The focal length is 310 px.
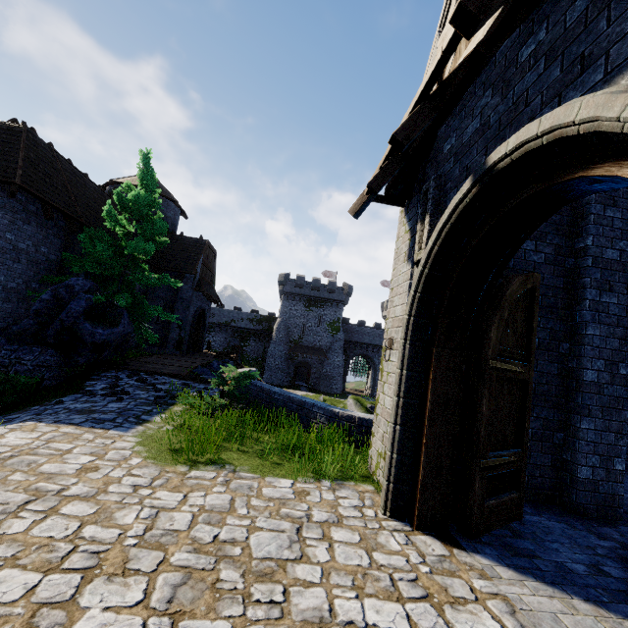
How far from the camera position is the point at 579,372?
16.9 feet

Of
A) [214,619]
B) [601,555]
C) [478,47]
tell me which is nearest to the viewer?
[214,619]

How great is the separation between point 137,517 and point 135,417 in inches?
152

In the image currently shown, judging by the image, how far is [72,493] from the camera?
3467 mm

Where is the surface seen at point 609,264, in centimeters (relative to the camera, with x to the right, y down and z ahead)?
(497, -83, 527)

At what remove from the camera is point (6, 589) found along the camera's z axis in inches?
86.4

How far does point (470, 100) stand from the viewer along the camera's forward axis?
13.0 ft

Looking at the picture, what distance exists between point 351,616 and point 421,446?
1960 millimetres

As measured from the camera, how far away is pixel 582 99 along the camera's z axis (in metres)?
1.94

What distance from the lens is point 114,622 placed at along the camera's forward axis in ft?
6.78

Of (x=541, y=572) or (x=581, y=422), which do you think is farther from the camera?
(x=581, y=422)

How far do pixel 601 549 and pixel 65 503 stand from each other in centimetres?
628

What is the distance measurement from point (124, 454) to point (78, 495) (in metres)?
1.22

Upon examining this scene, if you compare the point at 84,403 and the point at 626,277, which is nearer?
the point at 626,277

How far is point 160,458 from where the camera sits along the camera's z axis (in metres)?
4.71

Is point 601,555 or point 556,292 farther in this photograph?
point 556,292

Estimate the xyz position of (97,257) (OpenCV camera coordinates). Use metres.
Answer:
(-8.72, -2.27, 12.66)

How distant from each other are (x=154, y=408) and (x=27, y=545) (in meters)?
5.02

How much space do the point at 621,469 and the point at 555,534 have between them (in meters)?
1.91

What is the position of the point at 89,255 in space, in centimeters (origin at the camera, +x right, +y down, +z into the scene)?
(-891, -232, 1248)

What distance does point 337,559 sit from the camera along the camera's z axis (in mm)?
3012

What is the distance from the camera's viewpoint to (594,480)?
4.89 metres

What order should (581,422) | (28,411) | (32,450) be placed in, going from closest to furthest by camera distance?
(32,450) → (581,422) → (28,411)
